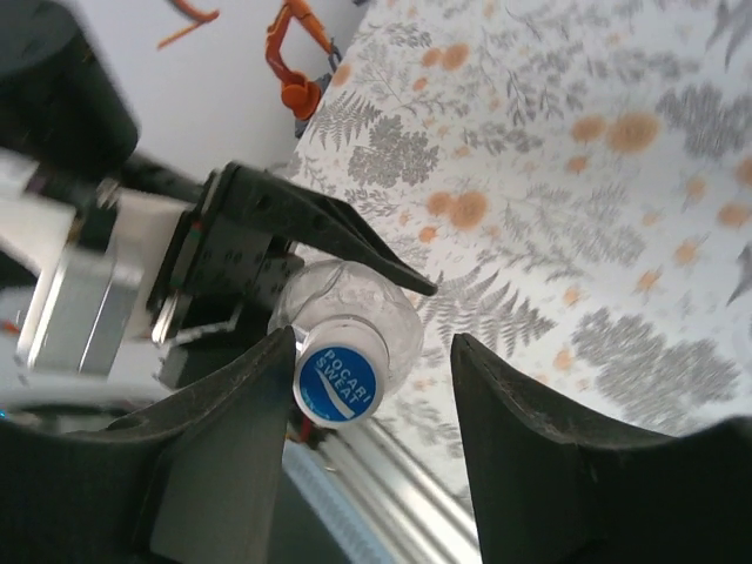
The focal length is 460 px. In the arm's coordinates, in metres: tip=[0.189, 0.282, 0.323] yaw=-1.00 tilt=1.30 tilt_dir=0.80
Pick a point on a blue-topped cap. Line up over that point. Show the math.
Blue-topped cap: pixel (342, 383)
Going straight down, the gripper lands at: (372, 339)
Offset right in the image ~ -0.006 m
Offset up in the image ~ -0.014 m
Image right, in the arm's axes = (cos(yaw), sin(yaw)) = (cos(-1.00), sin(-1.00)) = (0.540, -0.841)
Image up, in the arm's axes = (-sin(yaw), cos(yaw)) = (0.841, 0.540)
Move = offset right * image right + offset up * image up = -0.006 * (0.540, -0.841) + (-0.014) * (0.841, 0.540) = (-0.015, -0.003) m
Target = tip + move = (0.189, 0.282) + (-0.015, -0.003) = (0.174, 0.279) m
Distance to move = sqrt((-0.015)**2 + (-0.003)**2) = 0.015 m
Lined up before moving (within 0.02 m)? 0.015 < 0.02, so yes
